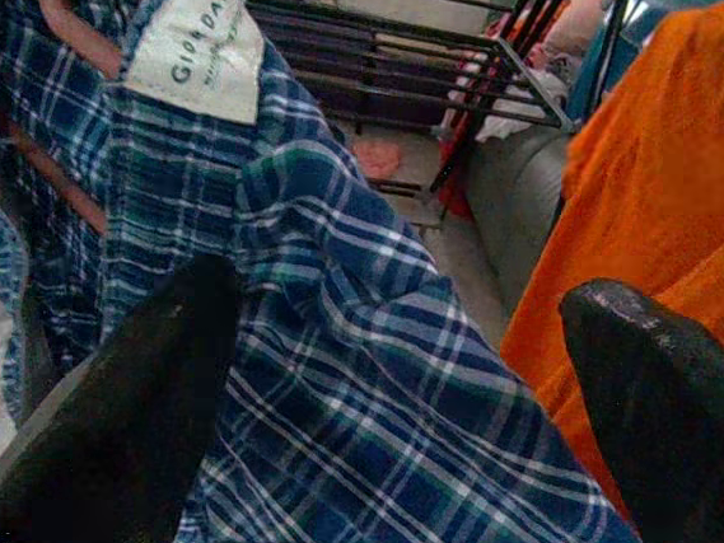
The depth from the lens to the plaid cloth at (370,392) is 12 cm.
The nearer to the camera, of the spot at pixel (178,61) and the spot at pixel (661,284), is the spot at pixel (178,61).
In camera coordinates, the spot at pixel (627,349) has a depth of 8 cm.
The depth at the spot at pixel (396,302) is 11 cm.
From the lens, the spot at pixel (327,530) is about 12 cm away.
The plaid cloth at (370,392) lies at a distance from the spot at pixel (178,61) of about 8 cm.
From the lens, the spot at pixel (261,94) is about 11 cm away.
